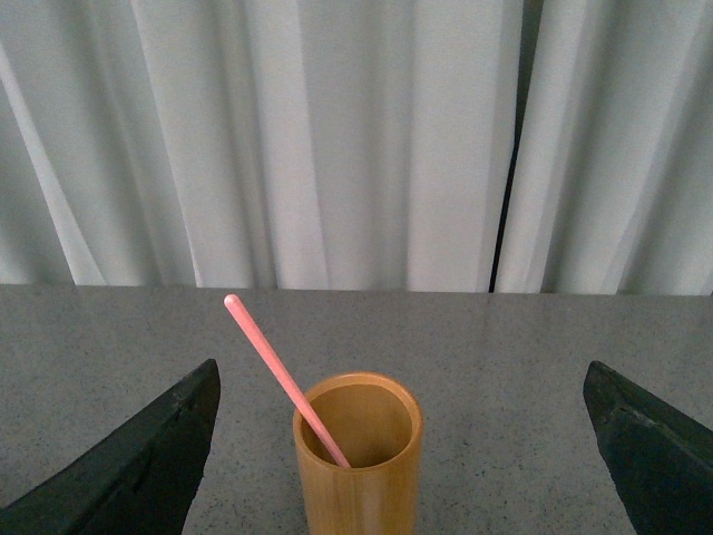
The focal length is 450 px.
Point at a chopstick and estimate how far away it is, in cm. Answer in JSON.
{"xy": [280, 375], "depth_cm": 26.4}
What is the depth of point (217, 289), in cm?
66.0
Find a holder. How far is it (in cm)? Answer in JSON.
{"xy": [359, 457], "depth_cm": 34.4}
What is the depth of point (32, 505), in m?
0.060
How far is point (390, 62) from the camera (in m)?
0.526
